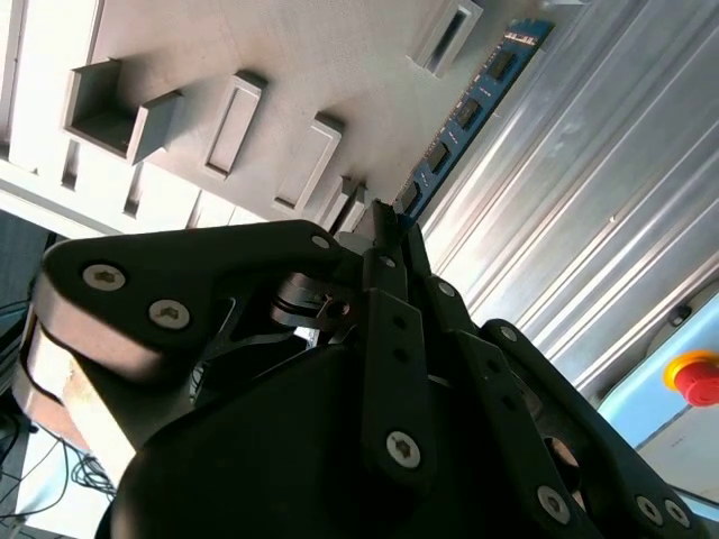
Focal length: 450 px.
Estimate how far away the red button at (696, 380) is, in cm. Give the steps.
Actual size ≈ 2.8 cm
Edge pixels: (696, 363), (696, 405)
Size in the image = 405 - 363 = 42 px
Depth = focal length · actual size / size in the image = 450 · 2.8 / 42 = 30.0 cm
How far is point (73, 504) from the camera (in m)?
1.695
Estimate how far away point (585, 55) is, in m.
0.235
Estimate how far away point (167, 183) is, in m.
0.279
